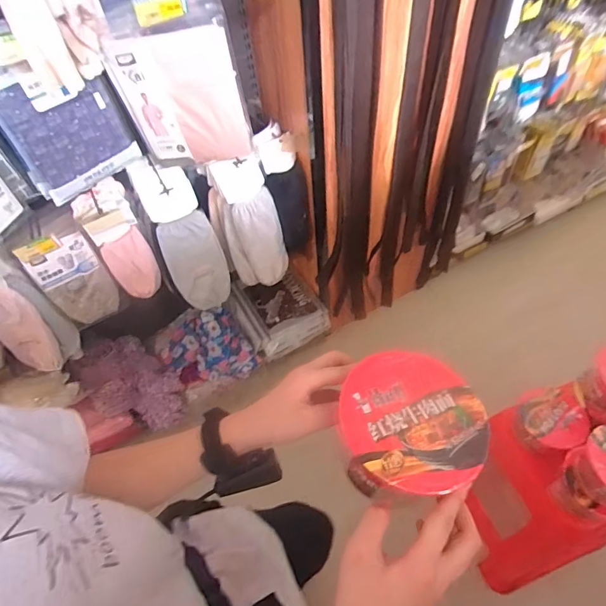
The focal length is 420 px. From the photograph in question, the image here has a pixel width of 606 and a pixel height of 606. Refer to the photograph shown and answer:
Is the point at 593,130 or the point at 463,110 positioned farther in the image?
the point at 593,130

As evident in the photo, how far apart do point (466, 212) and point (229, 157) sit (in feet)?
3.695

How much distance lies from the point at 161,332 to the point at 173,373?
0.179 m

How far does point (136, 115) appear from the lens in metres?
0.913

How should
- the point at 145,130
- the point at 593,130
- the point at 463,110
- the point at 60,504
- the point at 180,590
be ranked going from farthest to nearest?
the point at 593,130, the point at 463,110, the point at 145,130, the point at 180,590, the point at 60,504

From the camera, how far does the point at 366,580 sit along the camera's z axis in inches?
12.56

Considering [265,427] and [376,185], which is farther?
[376,185]

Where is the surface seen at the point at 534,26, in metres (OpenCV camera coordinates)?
(0.739, -0.882, 1.336)

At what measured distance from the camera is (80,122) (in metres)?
0.844

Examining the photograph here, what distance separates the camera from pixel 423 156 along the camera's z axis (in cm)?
124.7

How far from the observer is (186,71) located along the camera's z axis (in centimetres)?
83.9

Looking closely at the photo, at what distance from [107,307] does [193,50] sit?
65.5cm

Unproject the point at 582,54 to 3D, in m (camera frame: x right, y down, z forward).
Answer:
(0.881, -0.783, 1.322)

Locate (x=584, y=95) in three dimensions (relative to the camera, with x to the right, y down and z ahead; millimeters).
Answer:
(1016, -748, 1511)

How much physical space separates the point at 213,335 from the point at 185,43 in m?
0.854

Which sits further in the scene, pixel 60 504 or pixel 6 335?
pixel 6 335

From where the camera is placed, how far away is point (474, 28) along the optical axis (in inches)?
40.14

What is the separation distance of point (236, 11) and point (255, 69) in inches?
4.96

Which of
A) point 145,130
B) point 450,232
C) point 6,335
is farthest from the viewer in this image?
point 450,232

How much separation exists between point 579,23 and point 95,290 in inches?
67.79

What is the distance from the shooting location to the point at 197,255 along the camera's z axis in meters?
1.099

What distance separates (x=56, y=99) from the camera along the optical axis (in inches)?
31.05

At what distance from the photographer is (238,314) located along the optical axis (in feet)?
4.707
